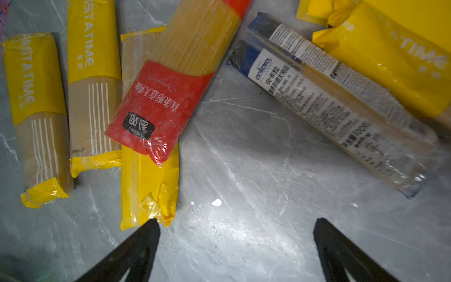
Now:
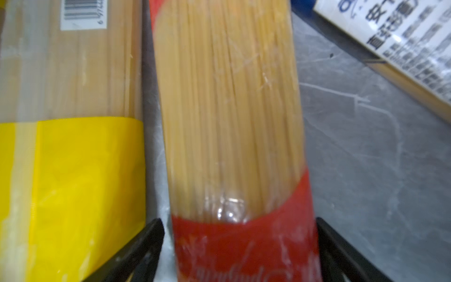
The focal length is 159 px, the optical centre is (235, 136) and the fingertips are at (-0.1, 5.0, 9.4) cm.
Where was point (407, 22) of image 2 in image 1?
[279, 85]
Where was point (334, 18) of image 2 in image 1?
[255, 81]
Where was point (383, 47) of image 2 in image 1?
[274, 93]
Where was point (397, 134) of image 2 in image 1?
[289, 129]
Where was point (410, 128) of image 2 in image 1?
[295, 126]
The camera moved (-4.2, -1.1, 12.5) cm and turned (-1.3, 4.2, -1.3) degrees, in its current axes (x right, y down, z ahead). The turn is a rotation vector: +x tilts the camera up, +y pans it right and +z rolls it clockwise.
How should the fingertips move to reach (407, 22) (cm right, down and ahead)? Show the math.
Same point in image 1: (279, 85)
Lens distortion: small
Without the rotation = (279, 85) rotated by (1.3, -4.2, 1.3) degrees = (268, 83)
Parallax in x = 268 - 407 = -139 px
Pixels from centre = 268 - 235 = 33 px
Depth = (focal length * move right - pixels from centre * move ahead) / parallax = (159 * (-4.2) - 33 * 12.5) / (-139) = (-667.8 - 412.5) / (-139) = -1080.3 / (-139) = 7.8 cm
Right of the camera ≈ 8.5 cm
Down from the camera ≈ -5.3 cm
From the fingertips = (right, down, depth) - fingertips = (8.5, -5.3, 7.8) - (-0.1, 5.0, 9.4) = (8.6, -10.3, -1.6) cm
Between the fingers? no
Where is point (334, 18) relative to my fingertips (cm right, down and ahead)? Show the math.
Same point in image 1: (255, 81)
Lens distortion: small
Without the rotation = (255, 81) rotated by (1.3, -4.2, 1.3) degrees = (245, 78)
Parallax in x = 245 - 334 = -89 px
Pixels from centre = 245 - 235 = 10 px
Depth = (focal length * move right - pixels from centre * move ahead) / parallax = (159 * (-4.2) - 10 * 12.5) / (-89) = (-667.8 - 125) / (-89) = -792.8 / (-89) = 8.9 cm
Right of the camera ≈ 5.6 cm
Down from the camera ≈ -6.2 cm
From the fingertips = (right, down, depth) - fingertips = (5.6, -6.2, 8.9) - (-0.1, 5.0, 9.4) = (5.7, -11.2, -0.5) cm
Between the fingers? no
